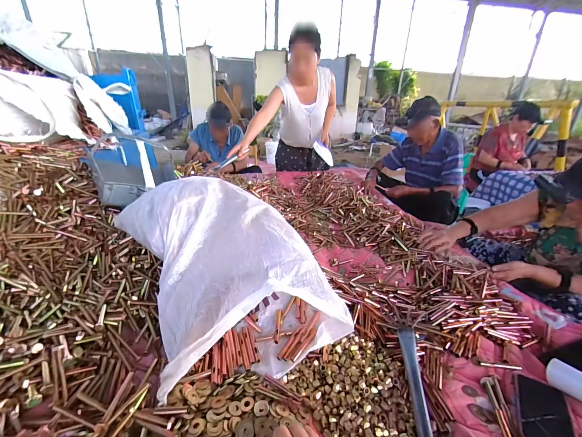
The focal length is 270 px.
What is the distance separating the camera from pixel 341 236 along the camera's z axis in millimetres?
1113

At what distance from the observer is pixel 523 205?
0.931 meters

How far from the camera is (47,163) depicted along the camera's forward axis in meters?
1.025

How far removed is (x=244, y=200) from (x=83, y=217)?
1.968 feet

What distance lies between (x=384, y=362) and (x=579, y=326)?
1.695 ft

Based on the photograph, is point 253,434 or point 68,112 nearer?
point 253,434

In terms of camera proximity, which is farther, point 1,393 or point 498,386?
point 498,386

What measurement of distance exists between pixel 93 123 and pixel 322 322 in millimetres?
1684

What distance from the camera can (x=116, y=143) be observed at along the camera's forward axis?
5.116ft

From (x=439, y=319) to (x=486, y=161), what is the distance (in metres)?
2.125

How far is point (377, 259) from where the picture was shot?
3.187 feet

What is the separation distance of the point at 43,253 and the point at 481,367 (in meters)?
1.171

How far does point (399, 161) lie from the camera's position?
1.724m

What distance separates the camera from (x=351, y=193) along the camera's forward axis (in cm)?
139.9

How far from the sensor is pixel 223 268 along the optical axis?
632mm

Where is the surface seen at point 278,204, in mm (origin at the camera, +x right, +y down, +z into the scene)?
(-60, -68, 1275)

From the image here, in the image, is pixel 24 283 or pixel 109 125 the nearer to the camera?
pixel 24 283

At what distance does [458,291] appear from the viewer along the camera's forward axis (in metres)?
0.733

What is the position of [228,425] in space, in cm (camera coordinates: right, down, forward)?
(-10.4, 34.4, 44.2)

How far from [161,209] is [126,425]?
1.487 feet

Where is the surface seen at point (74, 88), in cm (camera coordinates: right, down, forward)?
(-113.0, -67.6, 138.7)

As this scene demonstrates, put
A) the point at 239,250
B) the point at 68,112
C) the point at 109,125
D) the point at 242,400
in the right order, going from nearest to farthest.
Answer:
1. the point at 242,400
2. the point at 239,250
3. the point at 68,112
4. the point at 109,125

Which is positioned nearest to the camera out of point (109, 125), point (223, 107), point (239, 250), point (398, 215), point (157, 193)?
point (239, 250)
